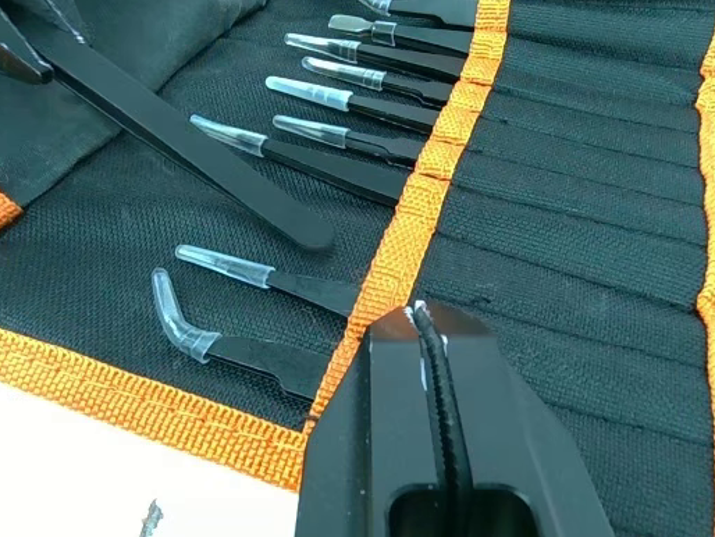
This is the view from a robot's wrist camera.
| depth reading for pixel column 220, row 265 | 11.8 centimeters |
| estimated 3D distance, pixel column 220, row 265 to pixel column 322, row 132 | 5.0 centimeters |
| pixel column 278, row 301 camera range | 11.5 centimeters |
| camera range to pixel column 461, row 227 | 12.3 centimeters |
| pixel column 322, row 132 depth (from camera) | 14.7 centimeters |
